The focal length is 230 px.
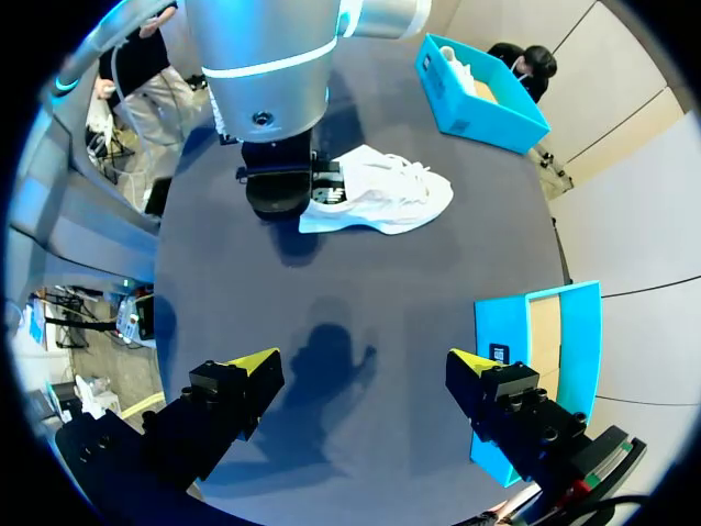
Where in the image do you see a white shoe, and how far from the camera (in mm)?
[384,191], 307 mm

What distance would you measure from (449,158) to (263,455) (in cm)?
74.0

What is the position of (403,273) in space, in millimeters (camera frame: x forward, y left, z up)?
(395, -92, -19)

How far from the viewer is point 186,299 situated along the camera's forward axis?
354 millimetres

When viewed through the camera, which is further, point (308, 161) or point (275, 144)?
point (308, 161)

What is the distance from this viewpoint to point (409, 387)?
1.162 feet

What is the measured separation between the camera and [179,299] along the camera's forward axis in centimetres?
35.2

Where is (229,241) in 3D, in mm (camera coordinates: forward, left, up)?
(383, 223, 41)

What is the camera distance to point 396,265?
0.397m

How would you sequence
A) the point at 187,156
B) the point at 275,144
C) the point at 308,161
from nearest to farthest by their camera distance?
1. the point at 275,144
2. the point at 308,161
3. the point at 187,156

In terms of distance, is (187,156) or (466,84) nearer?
(187,156)

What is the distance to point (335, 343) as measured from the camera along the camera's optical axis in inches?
14.27

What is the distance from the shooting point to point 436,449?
0.327 meters

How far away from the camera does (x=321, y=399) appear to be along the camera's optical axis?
0.340 m

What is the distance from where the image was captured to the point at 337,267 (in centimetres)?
38.9

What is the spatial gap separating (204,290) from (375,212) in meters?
0.330

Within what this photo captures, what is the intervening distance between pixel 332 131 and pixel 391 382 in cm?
51.5

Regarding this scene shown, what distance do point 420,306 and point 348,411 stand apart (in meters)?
0.223
